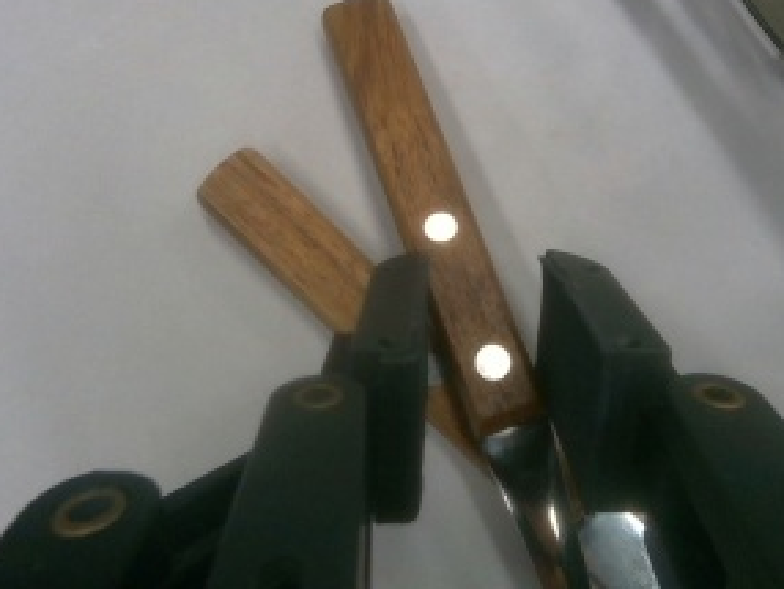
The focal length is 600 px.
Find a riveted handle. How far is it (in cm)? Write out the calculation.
Position in the image: (439, 228)
Opposite edges: (398, 224), (465, 200)
Apparent size = sqrt((465 - 398)^2 + (224 - 200)^2) = 71 px
Physical size ≈ 1.4 cm
Distance from the camera = focal length * physical size / apparent size = 600 * 1.4 / 71 = 11.8 cm
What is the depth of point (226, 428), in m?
0.12
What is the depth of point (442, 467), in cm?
11.7
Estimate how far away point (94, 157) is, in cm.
13.6
